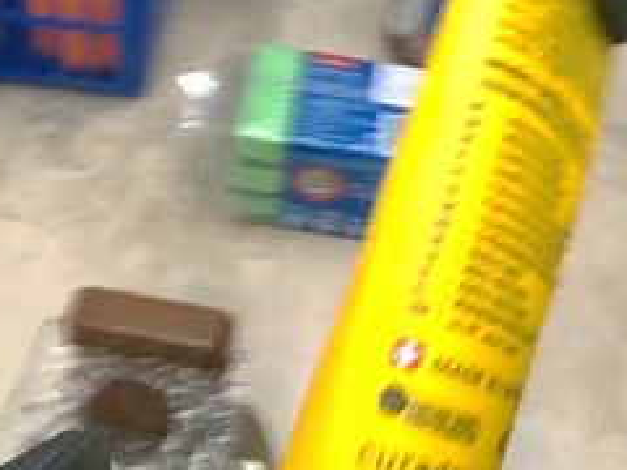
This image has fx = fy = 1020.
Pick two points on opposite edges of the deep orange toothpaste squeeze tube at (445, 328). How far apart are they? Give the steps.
True span: about 2.5 cm
Edges: (350, 294), (529, 358)
Span in the image = sqrt((529 - 350)^2 + (358 - 294)^2) = 190 px
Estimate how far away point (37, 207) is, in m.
0.522
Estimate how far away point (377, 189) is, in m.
0.512
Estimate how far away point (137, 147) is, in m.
0.560
